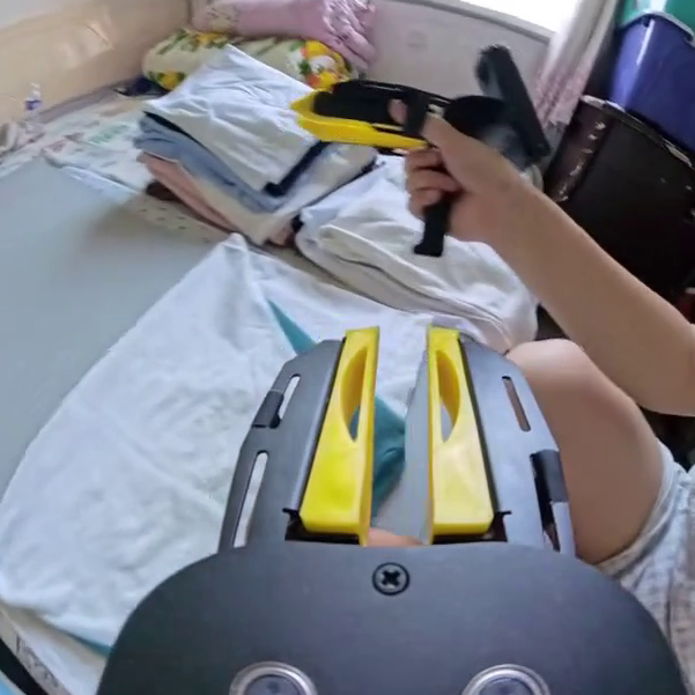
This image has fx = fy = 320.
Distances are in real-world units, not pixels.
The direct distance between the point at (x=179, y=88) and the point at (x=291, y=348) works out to 65.0 cm.
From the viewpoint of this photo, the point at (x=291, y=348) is 38.9 cm away.
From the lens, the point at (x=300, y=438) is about 8.1 cm away.
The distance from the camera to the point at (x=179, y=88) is 52.0 cm.
